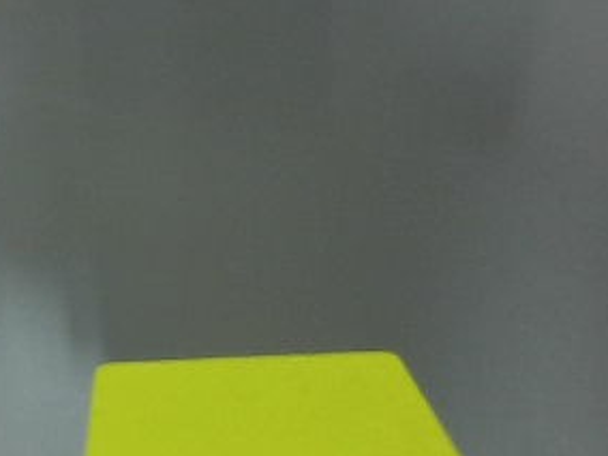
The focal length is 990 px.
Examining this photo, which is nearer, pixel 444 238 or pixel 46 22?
pixel 46 22

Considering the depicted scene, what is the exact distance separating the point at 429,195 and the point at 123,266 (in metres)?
0.066

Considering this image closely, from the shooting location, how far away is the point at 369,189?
8.32 inches

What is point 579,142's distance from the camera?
8.47 inches

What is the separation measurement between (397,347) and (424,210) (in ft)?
0.101

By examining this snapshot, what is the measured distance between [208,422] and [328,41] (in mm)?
90

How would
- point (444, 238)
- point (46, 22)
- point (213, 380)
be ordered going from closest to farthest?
point (213, 380) → point (46, 22) → point (444, 238)

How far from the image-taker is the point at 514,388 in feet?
0.744

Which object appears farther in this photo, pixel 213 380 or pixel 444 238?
pixel 444 238

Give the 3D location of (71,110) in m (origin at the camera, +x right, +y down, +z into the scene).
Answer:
(-0.047, -0.024, 0.198)

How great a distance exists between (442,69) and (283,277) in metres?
0.054

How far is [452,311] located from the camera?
0.220 m

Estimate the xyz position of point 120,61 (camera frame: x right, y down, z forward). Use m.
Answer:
(-0.037, -0.034, 0.197)

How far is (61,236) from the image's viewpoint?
0.204 metres

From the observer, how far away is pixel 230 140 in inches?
8.05

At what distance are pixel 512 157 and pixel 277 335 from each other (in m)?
0.062

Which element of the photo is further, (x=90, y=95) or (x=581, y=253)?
(x=581, y=253)

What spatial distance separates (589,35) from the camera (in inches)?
8.27

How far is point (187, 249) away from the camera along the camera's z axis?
0.685 ft

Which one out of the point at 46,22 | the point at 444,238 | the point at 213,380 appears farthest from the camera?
the point at 444,238

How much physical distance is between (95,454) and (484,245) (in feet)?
0.358

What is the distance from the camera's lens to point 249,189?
0.208m

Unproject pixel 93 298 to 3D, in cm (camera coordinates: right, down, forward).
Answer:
(-4.5, 1.5, 20.9)
